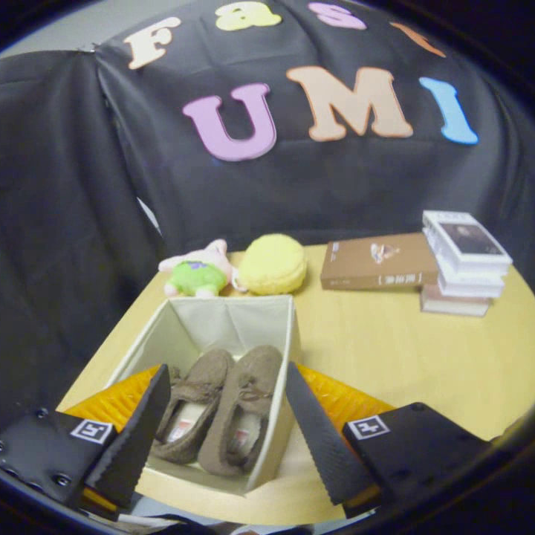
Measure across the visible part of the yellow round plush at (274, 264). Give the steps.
Real size: about 15.5 cm
Opposite edges: (239, 264), (306, 264)
Size in the image = 306 - 239 = 67 px
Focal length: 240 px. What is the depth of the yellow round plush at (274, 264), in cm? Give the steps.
Distance = focal length * real size / size in the image = 240 * 15.5 / 67 = 55.5 cm
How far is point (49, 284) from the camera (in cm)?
54.6
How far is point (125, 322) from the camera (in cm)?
62.6
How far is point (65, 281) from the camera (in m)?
0.59
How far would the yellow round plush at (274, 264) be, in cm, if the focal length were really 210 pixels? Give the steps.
Distance = focal length * real size / size in the image = 210 * 15.5 / 67 = 48.6 cm
